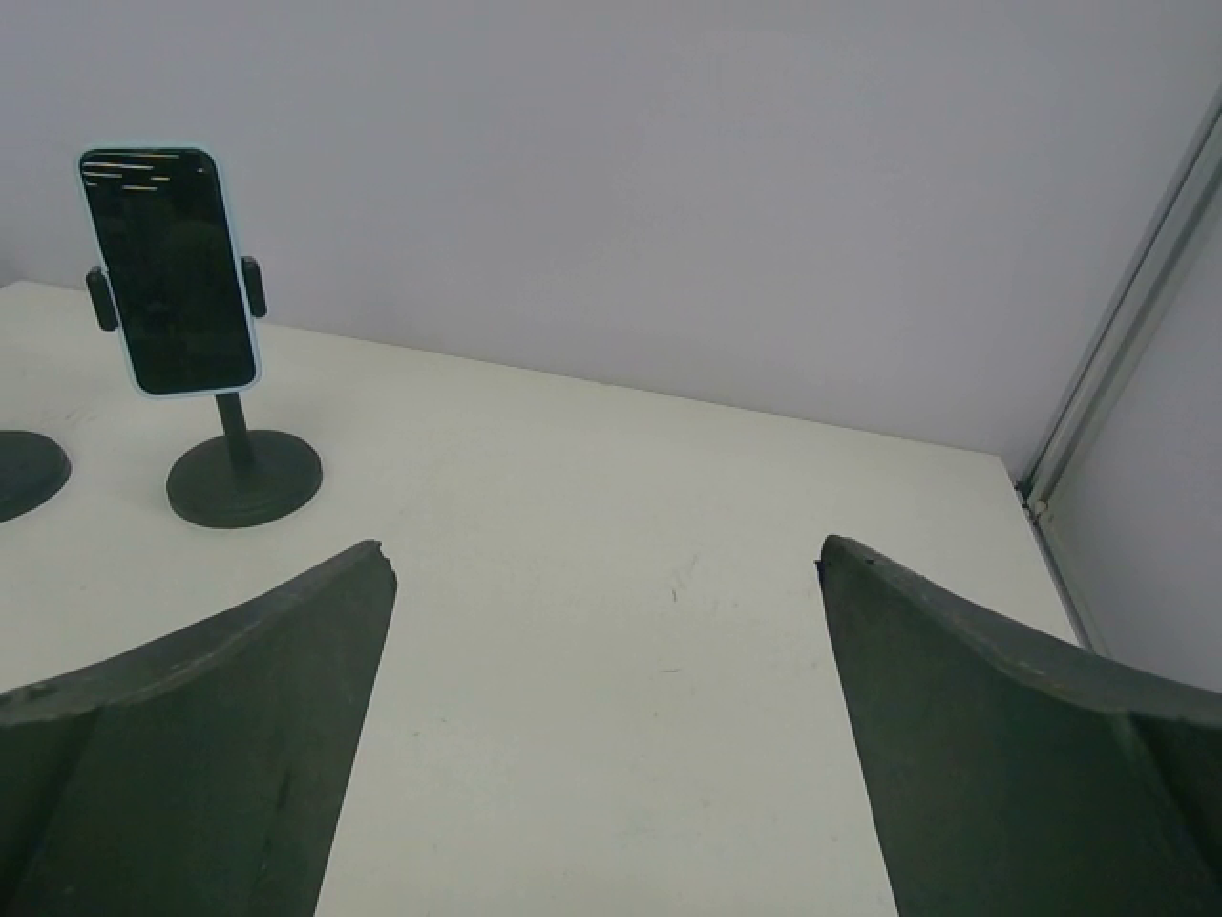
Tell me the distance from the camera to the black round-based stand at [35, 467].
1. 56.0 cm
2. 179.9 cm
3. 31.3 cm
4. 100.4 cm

1. 56.0 cm

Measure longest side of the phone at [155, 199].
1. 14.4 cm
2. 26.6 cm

1. 14.4 cm

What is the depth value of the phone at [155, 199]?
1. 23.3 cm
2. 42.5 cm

2. 42.5 cm

